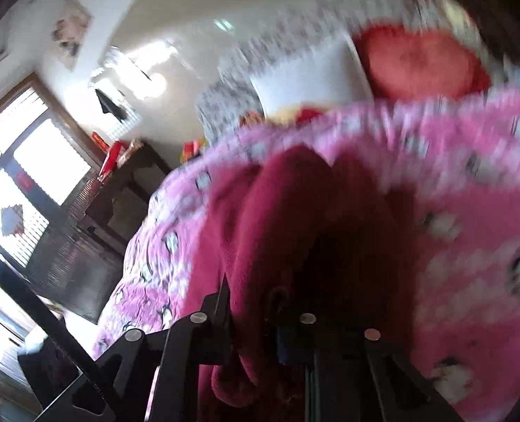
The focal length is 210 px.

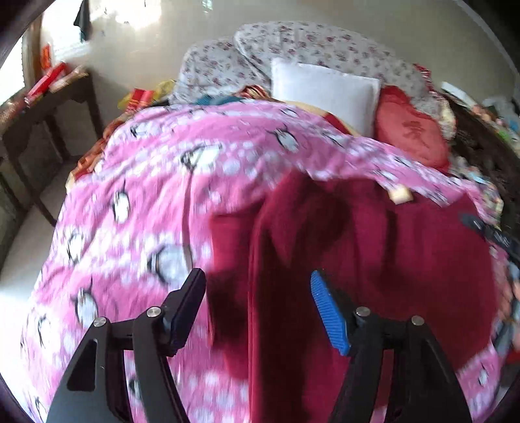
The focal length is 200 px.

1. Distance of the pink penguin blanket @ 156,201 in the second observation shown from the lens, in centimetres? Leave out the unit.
19.7
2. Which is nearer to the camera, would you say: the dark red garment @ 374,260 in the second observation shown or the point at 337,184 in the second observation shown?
dark red garment @ 374,260 in the second observation shown
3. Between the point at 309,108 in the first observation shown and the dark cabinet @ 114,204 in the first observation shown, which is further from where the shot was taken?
dark cabinet @ 114,204 in the first observation shown
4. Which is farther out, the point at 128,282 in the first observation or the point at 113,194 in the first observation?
point at 113,194 in the first observation
